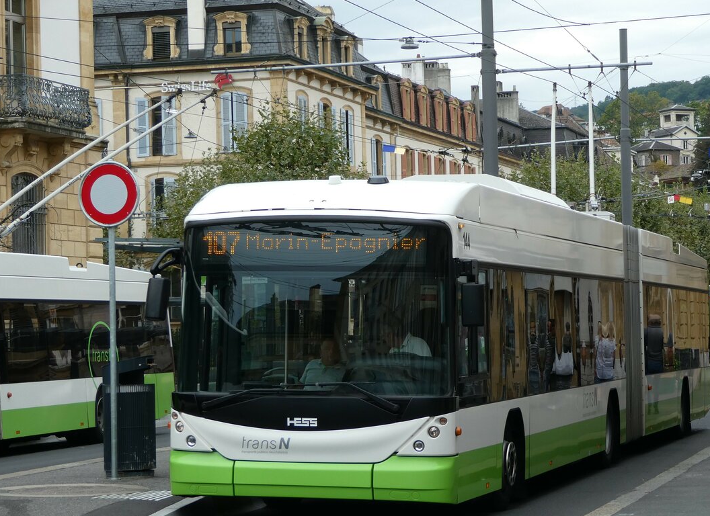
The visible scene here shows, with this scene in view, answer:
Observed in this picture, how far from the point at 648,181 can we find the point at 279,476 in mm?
62926

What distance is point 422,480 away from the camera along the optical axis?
9315 millimetres

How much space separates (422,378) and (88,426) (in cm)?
1093

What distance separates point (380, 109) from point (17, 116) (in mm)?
35525

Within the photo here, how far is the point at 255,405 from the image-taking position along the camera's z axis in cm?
966

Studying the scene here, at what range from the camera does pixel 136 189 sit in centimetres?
1244

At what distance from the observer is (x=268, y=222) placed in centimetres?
993

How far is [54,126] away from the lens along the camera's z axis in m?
28.9

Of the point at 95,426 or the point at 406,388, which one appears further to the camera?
the point at 95,426

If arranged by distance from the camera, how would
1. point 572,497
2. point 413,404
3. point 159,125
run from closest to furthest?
point 413,404 < point 572,497 < point 159,125

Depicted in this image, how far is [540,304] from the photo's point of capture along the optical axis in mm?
12060

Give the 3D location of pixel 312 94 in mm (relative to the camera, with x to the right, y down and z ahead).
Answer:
(-1699, -6516, 54115)

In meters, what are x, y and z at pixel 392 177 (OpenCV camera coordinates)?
(1.78, -3.80, 63.68)

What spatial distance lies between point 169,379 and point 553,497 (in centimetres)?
1107

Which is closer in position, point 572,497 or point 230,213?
point 230,213

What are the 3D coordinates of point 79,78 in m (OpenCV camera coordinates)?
(-6.22, -4.05, 30.73)

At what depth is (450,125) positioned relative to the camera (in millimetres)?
73232

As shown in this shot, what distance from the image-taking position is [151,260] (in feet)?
161

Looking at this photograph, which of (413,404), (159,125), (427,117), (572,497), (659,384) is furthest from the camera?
(427,117)

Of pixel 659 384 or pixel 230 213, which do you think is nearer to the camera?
pixel 230 213

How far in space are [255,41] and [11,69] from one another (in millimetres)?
24400

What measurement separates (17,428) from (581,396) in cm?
785

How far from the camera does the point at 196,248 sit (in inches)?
396
